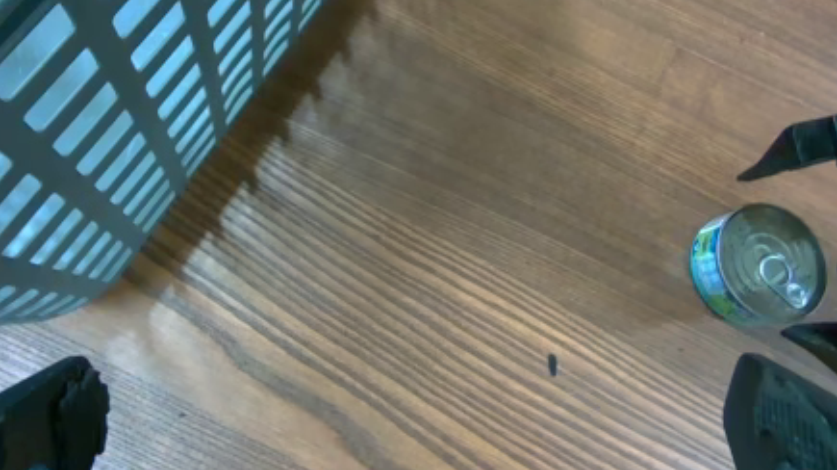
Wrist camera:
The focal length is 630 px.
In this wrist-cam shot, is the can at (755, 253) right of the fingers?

Yes.

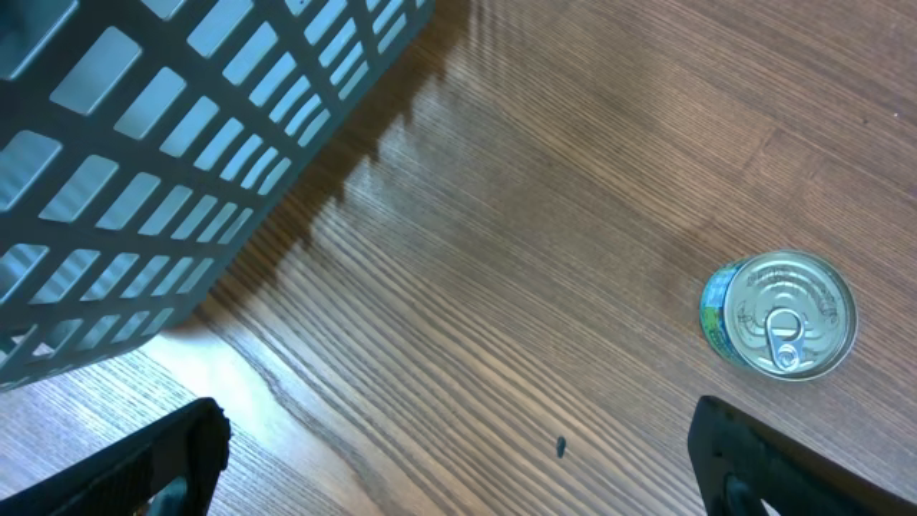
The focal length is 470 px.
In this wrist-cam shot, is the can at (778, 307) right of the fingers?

Yes.

